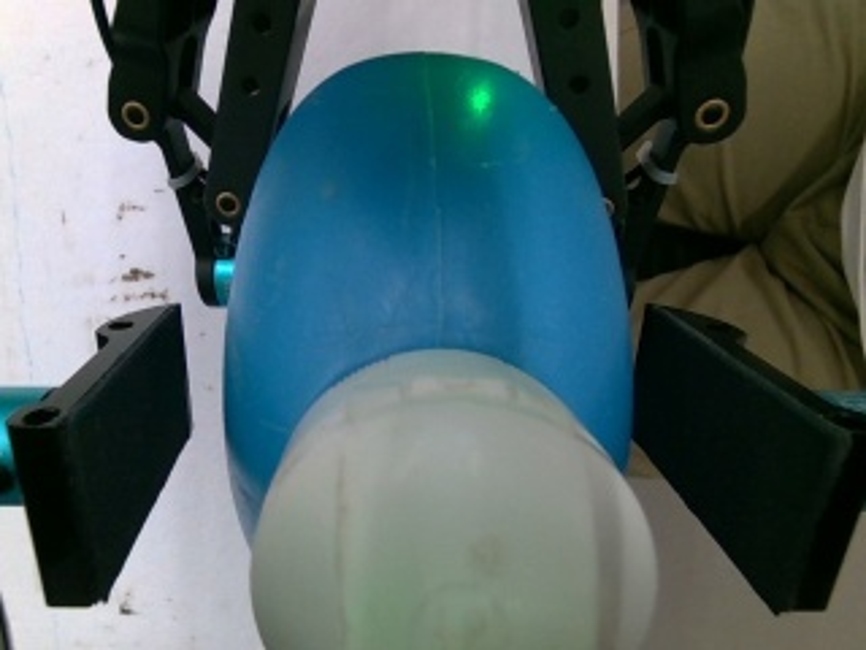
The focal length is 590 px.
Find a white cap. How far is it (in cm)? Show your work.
Pixel: (456, 534)
Edge pixels: (266, 499), (634, 499)
Apparent size = 634 - 266 = 368 px
Physical size ≈ 3.6 cm
Depth = focal length · physical size / apparent size = 590 · 3.6 / 368 = 5.8 cm
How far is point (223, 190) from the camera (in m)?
0.120
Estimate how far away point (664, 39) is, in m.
0.103
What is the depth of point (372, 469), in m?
0.056
